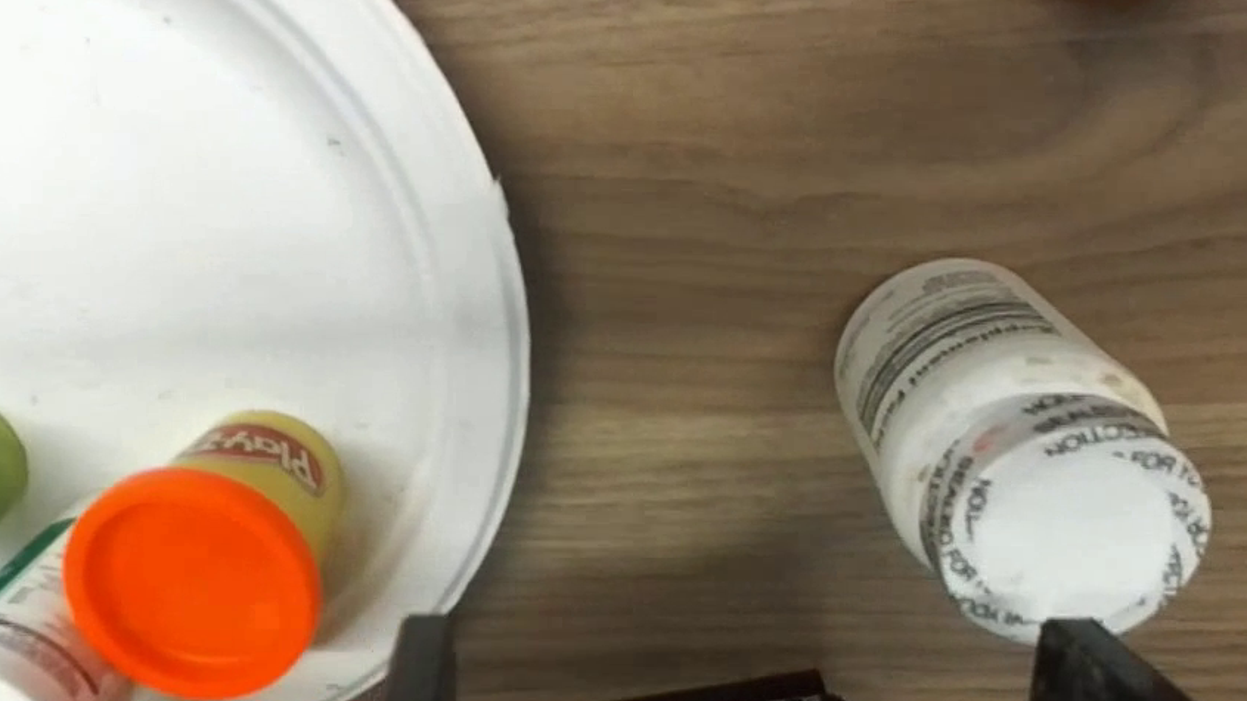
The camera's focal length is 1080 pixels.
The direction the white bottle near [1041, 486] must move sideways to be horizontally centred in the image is left.
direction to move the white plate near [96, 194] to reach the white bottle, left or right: right
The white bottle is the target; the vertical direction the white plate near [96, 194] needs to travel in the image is down.
